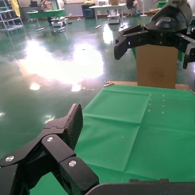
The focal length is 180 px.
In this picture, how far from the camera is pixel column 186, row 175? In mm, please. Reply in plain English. From the viewpoint of this photo, pixel column 186, row 175 is 560 millimetres away.
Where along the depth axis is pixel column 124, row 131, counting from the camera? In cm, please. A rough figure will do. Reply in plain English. Pixel column 124, row 131 lies at roughly 77 centimetres from the camera.
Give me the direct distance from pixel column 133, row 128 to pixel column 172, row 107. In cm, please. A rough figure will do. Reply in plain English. Pixel column 133, row 128 and pixel column 172, row 107 sit about 27 centimetres from each other.
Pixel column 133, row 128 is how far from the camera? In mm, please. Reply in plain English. In camera coordinates, pixel column 133, row 128 has a depth of 781 millimetres.
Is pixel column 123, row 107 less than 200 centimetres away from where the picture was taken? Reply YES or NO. YES
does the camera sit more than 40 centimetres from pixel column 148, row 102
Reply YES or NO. YES
